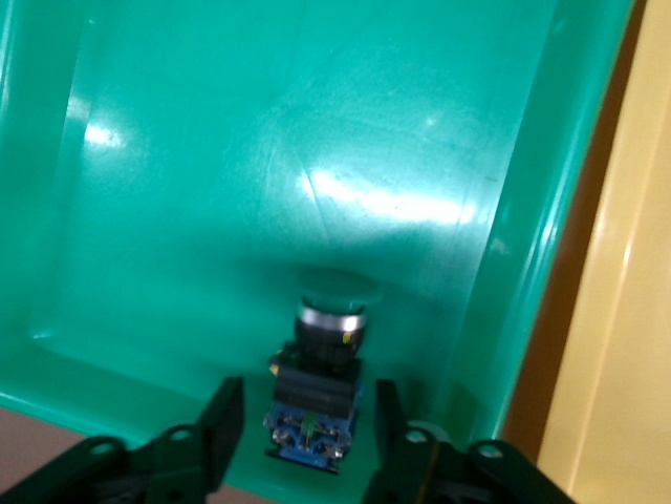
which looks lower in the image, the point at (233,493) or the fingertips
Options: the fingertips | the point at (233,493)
the point at (233,493)
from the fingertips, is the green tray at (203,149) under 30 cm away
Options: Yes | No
Yes
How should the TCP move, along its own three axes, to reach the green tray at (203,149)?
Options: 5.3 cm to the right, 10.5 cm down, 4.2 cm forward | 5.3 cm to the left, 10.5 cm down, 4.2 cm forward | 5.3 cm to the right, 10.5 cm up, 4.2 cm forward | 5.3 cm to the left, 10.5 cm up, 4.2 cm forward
5.3 cm to the left, 10.5 cm up, 4.2 cm forward
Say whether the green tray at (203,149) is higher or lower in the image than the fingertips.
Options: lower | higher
higher
